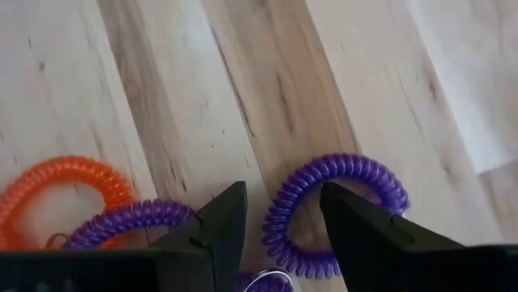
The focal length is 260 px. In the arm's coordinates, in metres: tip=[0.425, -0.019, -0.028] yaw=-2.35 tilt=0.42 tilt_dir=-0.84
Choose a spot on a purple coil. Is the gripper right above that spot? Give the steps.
Purple coil: pixel (350, 166)
Spot straight below the gripper: (287, 191)
Gap right in the image ≈ 0.022 m
Gap up in the image ≈ 0.010 m
Image right, in the arm's axes = (cos(yaw), sin(yaw)) = (cos(-2.35), sin(-2.35)) = (-0.703, -0.711)
Image up, in the arm's axes = (-sin(yaw), cos(yaw)) = (0.711, -0.703)
Move = gap right × image right + gap up × image up = 0.022 × (-0.703, -0.711) + 0.010 × (0.711, -0.703) = (-0.008, -0.023) m
New position = tip + move = (0.425, -0.019) + (-0.008, -0.023) = (0.417, -0.042) m
Length of the move = √((-0.008)² + (-0.023)²) = 0.024 m
Lined up (within 0.02 m)? 0.024 ≥ 0.02, so no
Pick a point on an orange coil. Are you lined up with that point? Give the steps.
Orange coil: pixel (60, 191)
Spot straight below the gripper: (287, 191)
Gap right in the image ≈ -0.090 m
Gap up in the image ≈ 0.000 m
Image right, in the arm's axes = (cos(yaw), sin(yaw)) = (cos(-2.35), sin(-2.35)) = (-0.703, -0.711)
Image up, in the arm's axes = (-sin(yaw), cos(yaw)) = (0.711, -0.703)
Move = gap right × image right + gap up × image up = -0.090 × (-0.703, -0.711) + 0.000 × (0.711, -0.703) = (0.063, 0.064) m
New position = tip + move = (0.425, -0.019) + (0.063, 0.064) = (0.488, 0.045) m
Length of the move = √(0.063² + 0.064²) = 0.090 m
Lined up (within 0.02 m)? 0.090 ≥ 0.02, so no
